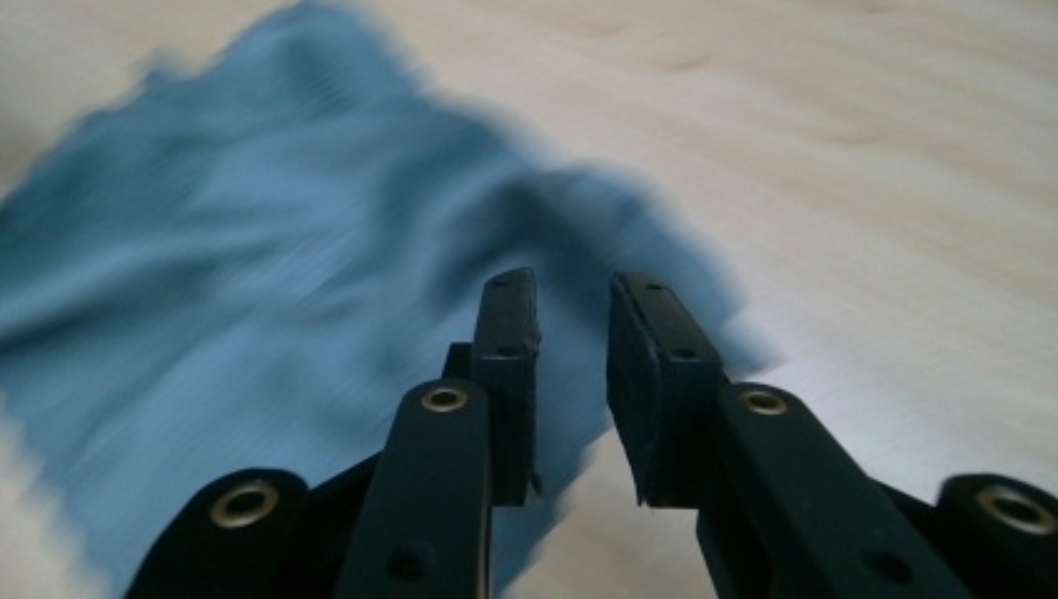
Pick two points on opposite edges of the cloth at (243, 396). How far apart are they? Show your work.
Physical size ~ 17.0 cm
Edge pixels: (83, 536), (523, 153)
Size in pixels = sqrt((523 - 83)**2 + (536 - 153)**2) = 583 px
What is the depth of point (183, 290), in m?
0.171
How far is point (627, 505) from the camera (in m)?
0.141
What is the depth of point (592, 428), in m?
0.145
